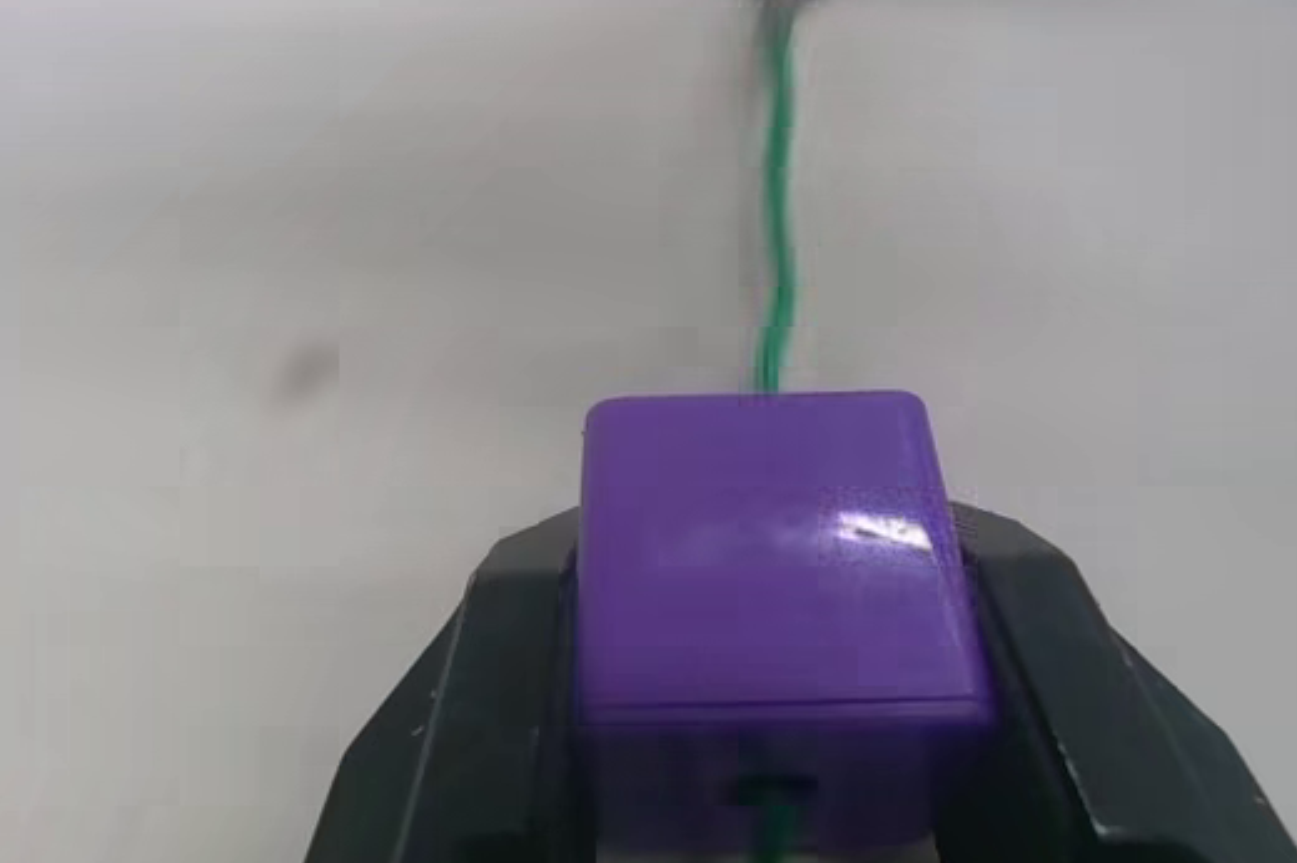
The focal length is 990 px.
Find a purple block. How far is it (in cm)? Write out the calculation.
Position in the image: (776, 627)
Edge pixels: (579, 627), (970, 618)
Apparent span = √((970 − 579)² + (627 − 618)²) = 391 px
Real span ≈ 2.8 cm
Distance = focal length × real span / apparent span = 990 × 2.8 / 391 = 7.1 cm
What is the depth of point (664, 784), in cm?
7.3
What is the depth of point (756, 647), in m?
0.069
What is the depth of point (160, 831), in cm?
9.1
